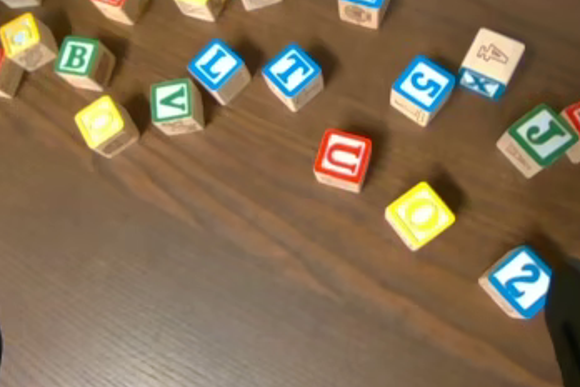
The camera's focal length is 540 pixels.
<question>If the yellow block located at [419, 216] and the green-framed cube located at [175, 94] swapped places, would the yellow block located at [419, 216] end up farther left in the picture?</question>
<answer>yes</answer>
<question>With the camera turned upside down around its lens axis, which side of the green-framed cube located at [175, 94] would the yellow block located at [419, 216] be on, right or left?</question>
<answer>left</answer>
